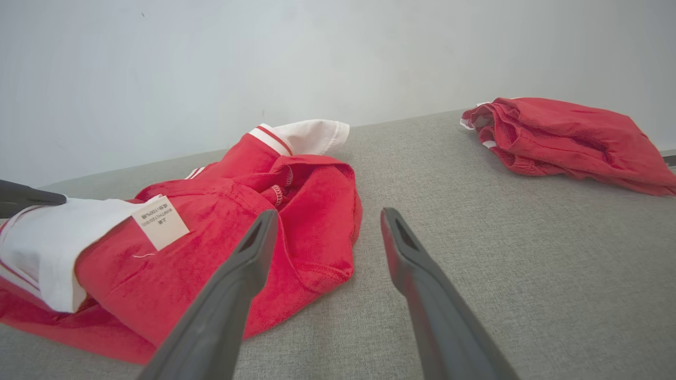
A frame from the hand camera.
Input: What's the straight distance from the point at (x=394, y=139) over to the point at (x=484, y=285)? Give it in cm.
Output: around 22.2 cm
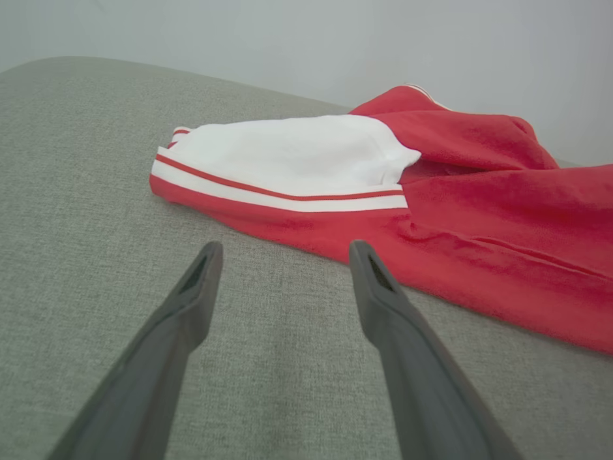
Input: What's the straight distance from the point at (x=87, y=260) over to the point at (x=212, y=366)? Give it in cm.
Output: around 8.2 cm
